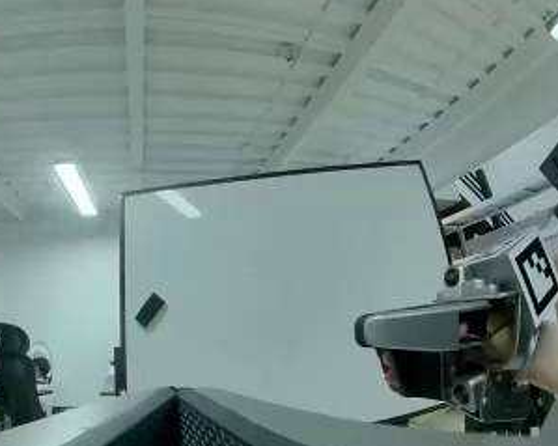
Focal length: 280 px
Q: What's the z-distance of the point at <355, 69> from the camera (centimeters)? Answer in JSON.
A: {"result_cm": 206.5}
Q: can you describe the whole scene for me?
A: it's an indoor workspace with a white ribbed ceiling, a lit ceiling light and a large dark-framed whiteboard in the middle. a grey and black handheld device with a black and white marker is on the right, with shelves behind it. part of a black chair shows at the lower left.
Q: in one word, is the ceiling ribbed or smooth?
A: ribbed
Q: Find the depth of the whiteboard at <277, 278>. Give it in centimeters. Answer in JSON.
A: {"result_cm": 94.2}
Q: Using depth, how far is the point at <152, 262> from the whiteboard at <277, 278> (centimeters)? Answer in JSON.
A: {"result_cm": 43.0}
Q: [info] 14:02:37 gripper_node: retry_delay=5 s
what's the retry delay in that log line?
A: the retry delay is 5 s.
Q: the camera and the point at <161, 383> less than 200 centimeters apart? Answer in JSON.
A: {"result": true}
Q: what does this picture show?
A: a big whiteboard with a dark rectangular eraser stuck on it, seen in a white room with a gripper device held up on the right.
